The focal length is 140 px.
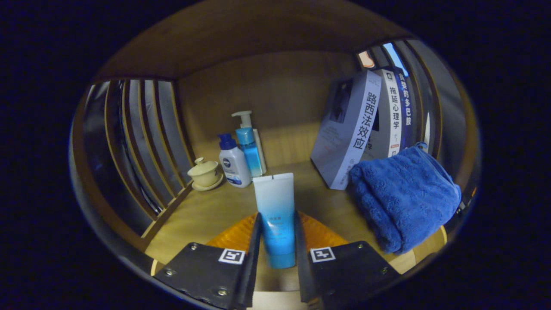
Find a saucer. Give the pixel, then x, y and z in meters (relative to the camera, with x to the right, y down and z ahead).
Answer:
(206, 188), at (-0.174, 0.077, 0.302)

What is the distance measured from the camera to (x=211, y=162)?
0.328 m

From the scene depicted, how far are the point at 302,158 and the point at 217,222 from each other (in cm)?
28.8

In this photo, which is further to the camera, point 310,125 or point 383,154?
point 310,125

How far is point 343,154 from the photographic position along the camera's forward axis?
0.221 metres

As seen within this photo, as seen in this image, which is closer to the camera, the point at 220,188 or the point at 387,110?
the point at 387,110

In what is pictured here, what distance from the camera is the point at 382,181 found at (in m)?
0.142

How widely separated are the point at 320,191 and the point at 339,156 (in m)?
0.084

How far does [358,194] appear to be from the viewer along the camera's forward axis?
0.181m

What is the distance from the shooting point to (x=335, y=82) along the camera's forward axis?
284mm

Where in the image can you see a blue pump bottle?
[249, 146]

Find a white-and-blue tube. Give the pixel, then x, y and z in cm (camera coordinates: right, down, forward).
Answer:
(275,211), at (-0.3, 5.6, 12.8)

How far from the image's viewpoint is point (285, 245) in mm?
116

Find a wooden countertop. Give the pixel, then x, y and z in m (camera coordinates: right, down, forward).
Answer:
(211, 215), at (-0.127, 0.118, 0.225)

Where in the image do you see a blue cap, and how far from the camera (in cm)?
[227, 143], 27.4 cm

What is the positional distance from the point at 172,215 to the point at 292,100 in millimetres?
427

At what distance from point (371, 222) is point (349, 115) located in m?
0.201

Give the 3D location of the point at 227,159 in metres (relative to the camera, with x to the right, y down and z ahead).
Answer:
(-0.108, -0.002, 0.281)

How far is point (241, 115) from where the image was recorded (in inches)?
11.75

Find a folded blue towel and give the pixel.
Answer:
[402, 197]

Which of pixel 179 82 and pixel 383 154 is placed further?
pixel 179 82

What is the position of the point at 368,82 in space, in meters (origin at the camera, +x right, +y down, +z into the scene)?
(0.144, -0.144, 0.156)

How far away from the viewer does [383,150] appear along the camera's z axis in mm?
217
